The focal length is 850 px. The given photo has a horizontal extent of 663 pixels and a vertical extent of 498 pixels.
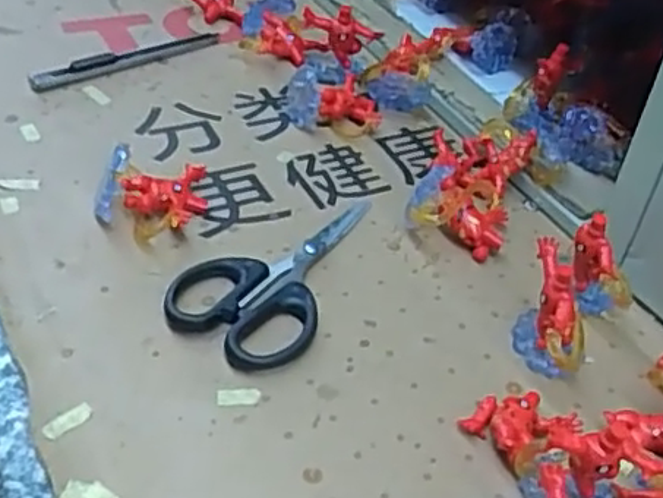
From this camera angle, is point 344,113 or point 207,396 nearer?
point 207,396

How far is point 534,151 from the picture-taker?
46.7 cm

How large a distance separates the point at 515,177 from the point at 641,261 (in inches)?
3.62

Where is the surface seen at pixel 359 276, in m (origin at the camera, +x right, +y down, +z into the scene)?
(0.014, 0.013, 0.415)

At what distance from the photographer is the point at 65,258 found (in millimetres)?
407

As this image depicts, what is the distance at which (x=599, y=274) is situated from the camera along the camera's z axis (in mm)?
385

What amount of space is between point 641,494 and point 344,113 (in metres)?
0.28

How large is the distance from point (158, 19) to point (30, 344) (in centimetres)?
29.2

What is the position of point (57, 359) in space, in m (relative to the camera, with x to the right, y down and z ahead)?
(-0.111, 0.045, 0.361)

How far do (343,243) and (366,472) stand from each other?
0.432 ft

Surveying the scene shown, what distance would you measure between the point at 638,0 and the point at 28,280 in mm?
396

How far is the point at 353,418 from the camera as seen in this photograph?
34.9 centimetres

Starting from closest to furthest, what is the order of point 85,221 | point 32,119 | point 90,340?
point 90,340 < point 85,221 < point 32,119

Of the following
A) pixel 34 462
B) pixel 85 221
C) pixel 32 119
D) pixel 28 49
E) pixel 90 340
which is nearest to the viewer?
pixel 34 462

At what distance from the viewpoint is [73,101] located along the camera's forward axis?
503 millimetres

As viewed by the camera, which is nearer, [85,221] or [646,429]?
[646,429]

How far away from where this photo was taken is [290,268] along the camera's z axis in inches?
16.07

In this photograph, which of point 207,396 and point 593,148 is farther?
point 593,148

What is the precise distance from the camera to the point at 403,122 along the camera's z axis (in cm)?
53.0

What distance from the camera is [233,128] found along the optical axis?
503 mm

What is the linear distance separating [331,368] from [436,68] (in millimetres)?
252

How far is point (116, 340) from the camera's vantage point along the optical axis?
369mm

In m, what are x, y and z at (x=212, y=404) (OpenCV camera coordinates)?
(-0.047, 0.062, 0.348)
